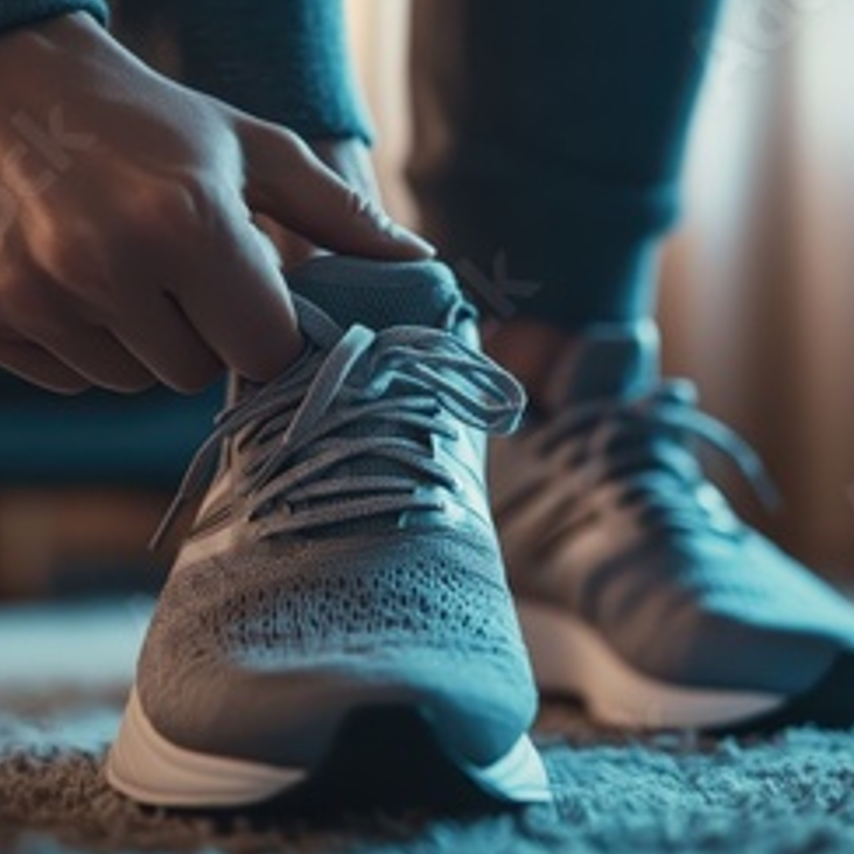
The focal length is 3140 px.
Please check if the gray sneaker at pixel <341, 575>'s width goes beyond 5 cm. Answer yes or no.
Yes
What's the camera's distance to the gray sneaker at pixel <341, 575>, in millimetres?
I'd say 785 mm.
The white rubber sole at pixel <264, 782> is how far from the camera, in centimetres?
It's 74.1 cm away.
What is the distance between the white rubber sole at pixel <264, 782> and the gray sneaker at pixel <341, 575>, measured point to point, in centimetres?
Looks like 6.6 cm.
